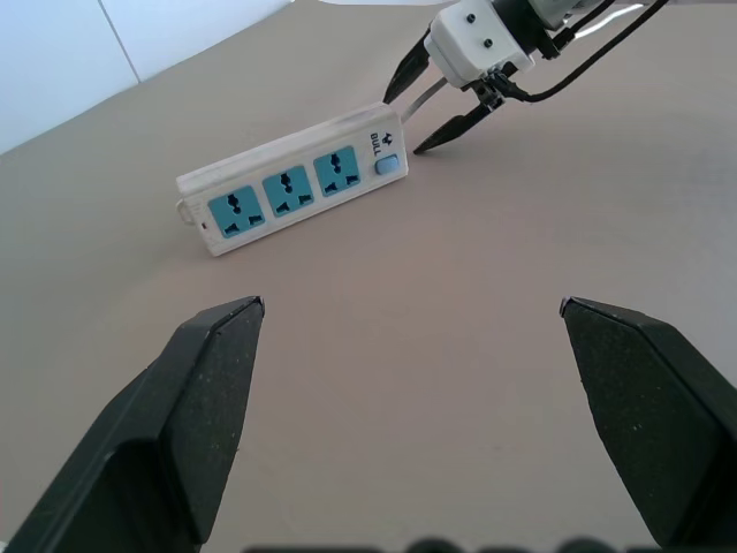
In three-dimensional space, how far apart are the point at (x=123, y=69) and the point at (x=424, y=493)? In millimeters, please. They're about 706 millimetres apart.
Tell me: the point at (x=158, y=255) or the point at (x=123, y=69), which is nearer the camera? the point at (x=158, y=255)
Determine whether the point at (x=122, y=88) is positioned farther from the camera than the point at (x=282, y=286). Answer yes or no. Yes.
